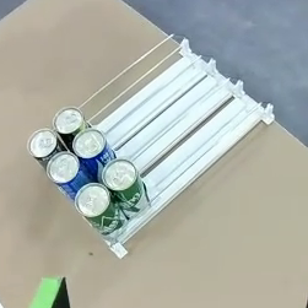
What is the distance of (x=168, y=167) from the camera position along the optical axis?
784 millimetres

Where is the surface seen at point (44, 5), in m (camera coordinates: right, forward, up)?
(-0.273, 1.034, 0.368)

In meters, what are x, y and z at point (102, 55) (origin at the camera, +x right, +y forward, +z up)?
(-0.112, 0.930, 0.211)

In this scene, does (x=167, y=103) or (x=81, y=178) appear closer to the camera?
(x=81, y=178)

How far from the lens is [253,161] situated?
771 mm

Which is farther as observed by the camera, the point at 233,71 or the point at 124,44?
the point at 233,71

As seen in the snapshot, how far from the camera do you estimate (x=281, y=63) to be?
1.908m

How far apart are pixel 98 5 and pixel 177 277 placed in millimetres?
652

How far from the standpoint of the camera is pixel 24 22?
101.8 centimetres

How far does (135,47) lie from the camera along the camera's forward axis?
0.926m

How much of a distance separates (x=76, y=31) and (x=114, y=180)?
477 millimetres

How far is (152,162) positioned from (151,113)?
10.3cm

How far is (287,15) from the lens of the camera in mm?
2025

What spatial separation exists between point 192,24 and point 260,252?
1.577 metres

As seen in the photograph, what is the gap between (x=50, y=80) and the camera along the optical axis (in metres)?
0.923

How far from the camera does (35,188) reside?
816 millimetres

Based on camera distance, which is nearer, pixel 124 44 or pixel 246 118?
pixel 246 118

